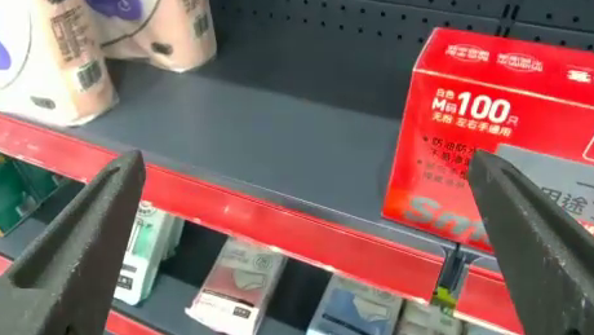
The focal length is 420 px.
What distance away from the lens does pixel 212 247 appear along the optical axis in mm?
773

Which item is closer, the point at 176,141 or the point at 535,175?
the point at 535,175

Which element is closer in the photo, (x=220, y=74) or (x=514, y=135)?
(x=514, y=135)

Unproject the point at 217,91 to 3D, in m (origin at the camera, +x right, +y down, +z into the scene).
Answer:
(-0.084, -0.079, 0.439)

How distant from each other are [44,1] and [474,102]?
316 mm

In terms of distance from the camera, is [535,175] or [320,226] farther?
[320,226]

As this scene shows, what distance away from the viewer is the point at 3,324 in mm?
69

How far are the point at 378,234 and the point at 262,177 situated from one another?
102mm

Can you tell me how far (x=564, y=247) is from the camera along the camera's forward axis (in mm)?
97

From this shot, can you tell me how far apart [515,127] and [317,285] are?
21.33 inches

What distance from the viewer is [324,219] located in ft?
1.056

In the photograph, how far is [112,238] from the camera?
10.3 cm

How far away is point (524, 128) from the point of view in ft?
0.769

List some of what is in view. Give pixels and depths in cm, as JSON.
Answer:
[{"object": "toilet roll packs", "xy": [53, 25], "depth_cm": 33.3}, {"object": "red box", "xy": [558, 128], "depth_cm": 22.8}]

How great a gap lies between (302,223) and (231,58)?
24.7cm

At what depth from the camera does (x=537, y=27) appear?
455 millimetres

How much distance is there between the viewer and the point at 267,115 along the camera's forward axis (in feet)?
1.348

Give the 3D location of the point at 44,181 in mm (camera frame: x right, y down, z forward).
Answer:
(-514, 29, 831)
